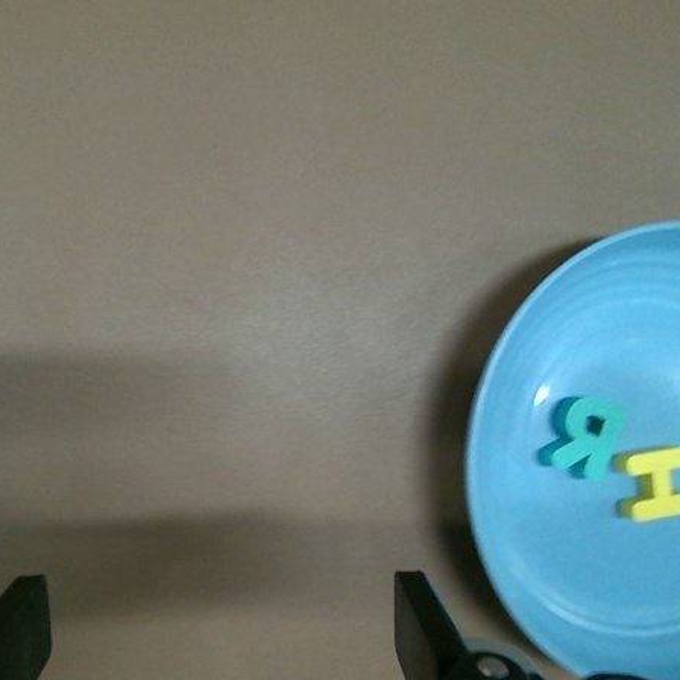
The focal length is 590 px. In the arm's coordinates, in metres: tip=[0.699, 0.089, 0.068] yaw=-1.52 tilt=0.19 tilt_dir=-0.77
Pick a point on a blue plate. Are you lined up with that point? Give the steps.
Blue plate: pixel (633, 327)
Where the gripper would land: (208, 518)
Offset right in the image ≈ 0.189 m
Offset up in the image ≈ 0.076 m
Image right, in the arm's axes = (cos(yaw), sin(yaw)) = (cos(-1.52), sin(-1.52)) = (0.051, -0.999)
Image up, in the arm's axes = (-sin(yaw), cos(yaw)) = (0.999, 0.051)
Move = offset right × image right + offset up × image up = 0.189 × (0.051, -0.999) + 0.076 × (0.999, 0.051) = (0.086, -0.185) m
Goal = tip + move = (0.699, 0.089) + (0.086, -0.185) = (0.785, -0.096) m
Length of the move = √(0.086² + (-0.185)²) = 0.204 m
Lined up (within 0.02 m)? 0.204 ≥ 0.02, so no
